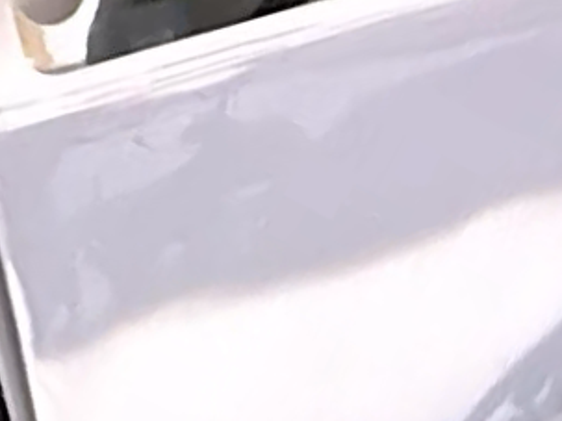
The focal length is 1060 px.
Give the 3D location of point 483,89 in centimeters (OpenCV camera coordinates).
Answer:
(7.7, -4.6, 41.1)

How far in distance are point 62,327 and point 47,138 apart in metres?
0.100

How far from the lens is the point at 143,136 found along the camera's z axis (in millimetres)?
350

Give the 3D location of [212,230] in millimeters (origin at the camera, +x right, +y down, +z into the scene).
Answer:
(-26, 8, 399)

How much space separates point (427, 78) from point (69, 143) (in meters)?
0.137

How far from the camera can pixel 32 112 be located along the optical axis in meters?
0.324

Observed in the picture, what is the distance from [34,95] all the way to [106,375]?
1.462 feet

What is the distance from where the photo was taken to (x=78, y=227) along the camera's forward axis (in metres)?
0.366

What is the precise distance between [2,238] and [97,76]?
0.064 m

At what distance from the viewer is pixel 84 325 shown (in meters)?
0.413

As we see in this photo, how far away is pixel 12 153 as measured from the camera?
0.327m

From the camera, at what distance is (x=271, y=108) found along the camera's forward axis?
367mm

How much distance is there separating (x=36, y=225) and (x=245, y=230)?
0.285 feet

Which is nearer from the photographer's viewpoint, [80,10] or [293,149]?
[80,10]

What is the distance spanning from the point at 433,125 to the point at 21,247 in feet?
0.534

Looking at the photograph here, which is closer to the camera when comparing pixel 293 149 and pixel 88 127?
pixel 88 127

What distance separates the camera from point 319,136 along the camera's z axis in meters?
0.386

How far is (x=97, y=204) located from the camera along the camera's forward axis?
36.3 cm

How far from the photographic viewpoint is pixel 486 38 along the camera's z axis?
39.3 centimetres

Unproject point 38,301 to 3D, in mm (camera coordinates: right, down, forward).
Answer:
(-89, 33, 383)
